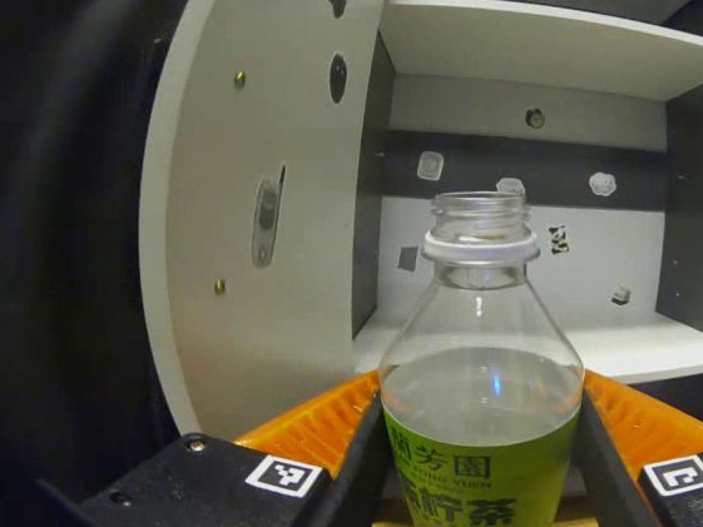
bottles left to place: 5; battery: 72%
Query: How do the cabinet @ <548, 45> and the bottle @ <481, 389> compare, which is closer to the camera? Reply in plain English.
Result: Should be the bottle.
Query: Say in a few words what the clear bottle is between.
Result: The two gripper fingers
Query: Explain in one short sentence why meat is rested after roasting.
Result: Resting lets the juices settle so the meat stays moist when it is cut.
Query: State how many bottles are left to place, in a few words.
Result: 5 bottles
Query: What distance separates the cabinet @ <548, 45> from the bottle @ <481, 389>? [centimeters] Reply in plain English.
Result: About 49.2 cm, straight-line.
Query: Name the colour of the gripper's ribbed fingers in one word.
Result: Orange
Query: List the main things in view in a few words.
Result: Bottle, gripper, cabinet with shelves, stickers, square markers
